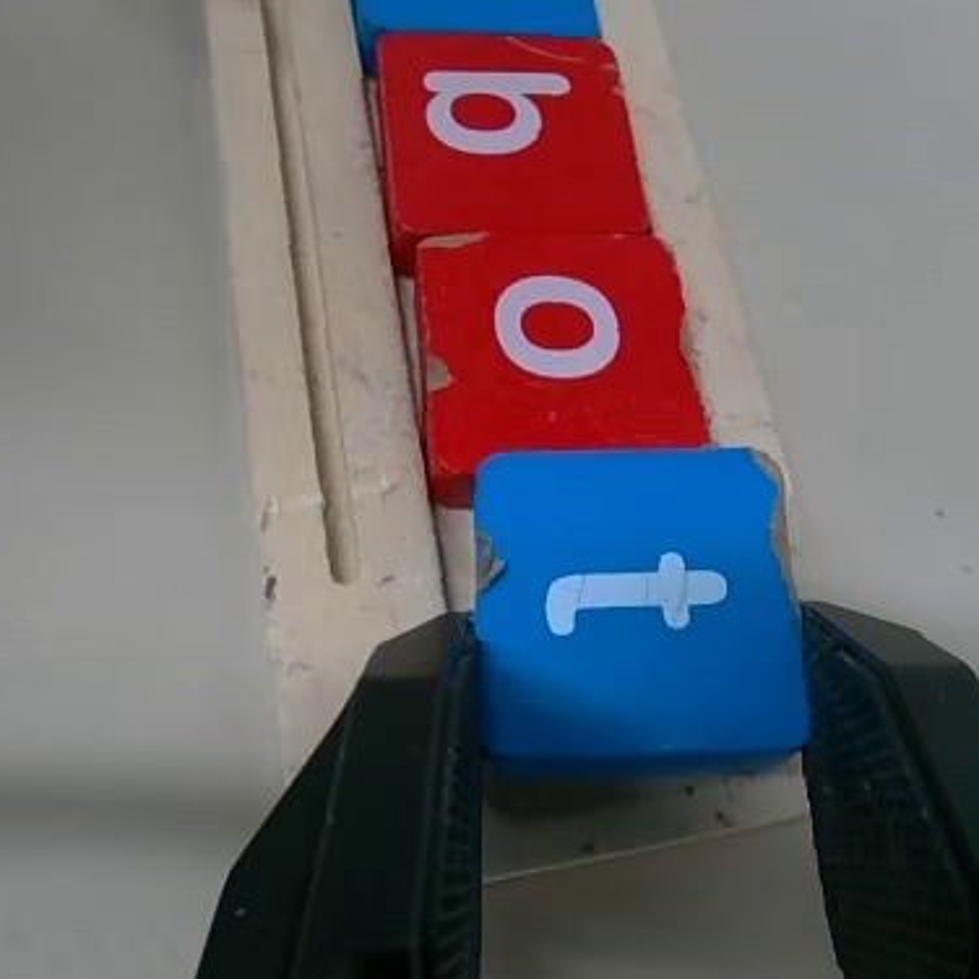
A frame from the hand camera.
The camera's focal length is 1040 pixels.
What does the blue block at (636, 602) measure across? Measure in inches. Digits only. 1.1
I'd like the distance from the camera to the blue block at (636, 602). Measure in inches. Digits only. 3.6
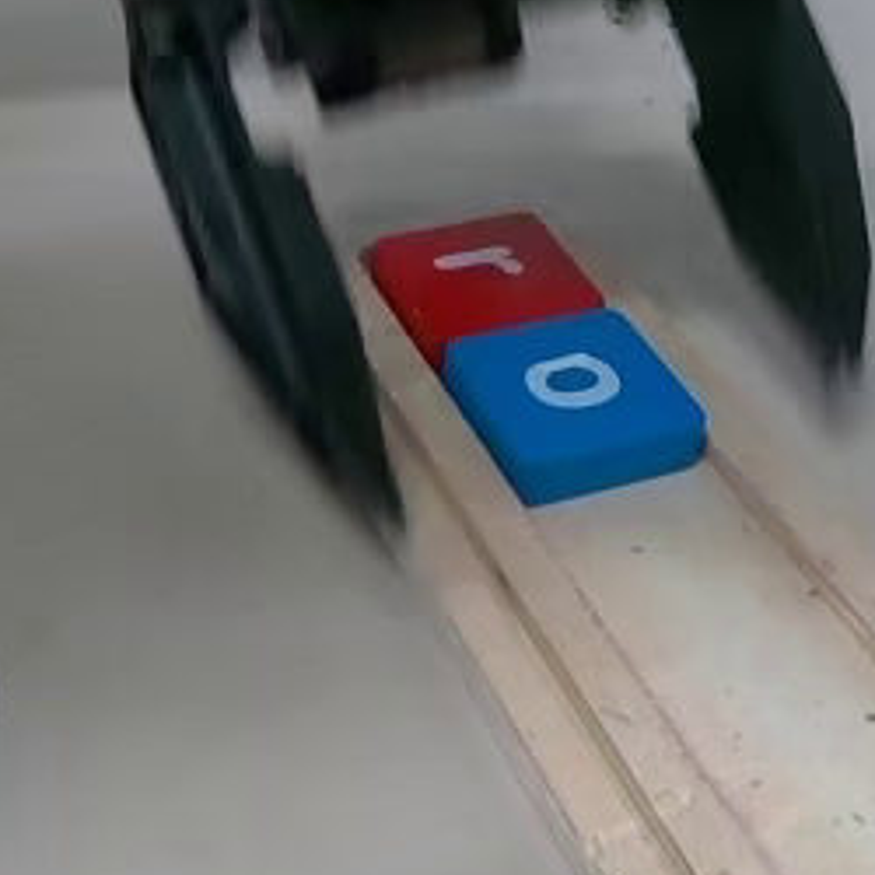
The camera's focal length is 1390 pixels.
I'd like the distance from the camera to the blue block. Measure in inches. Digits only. 8.0
